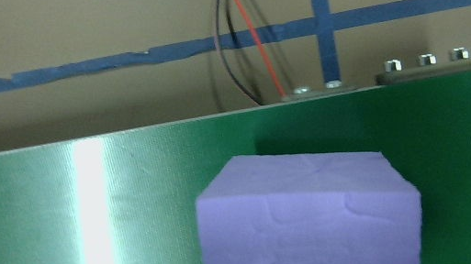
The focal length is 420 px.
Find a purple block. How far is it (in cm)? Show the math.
Pixel: (310, 236)
Opposite edges: (202, 247), (420, 247)
Span in the image = 420 - 202 = 218 px
True span ≈ 6.3 cm
Depth = focal length * true span / span in the image = 420 * 6.3 / 218 = 12.1 cm
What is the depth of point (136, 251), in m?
0.20
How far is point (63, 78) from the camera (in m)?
0.27
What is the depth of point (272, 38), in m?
0.26
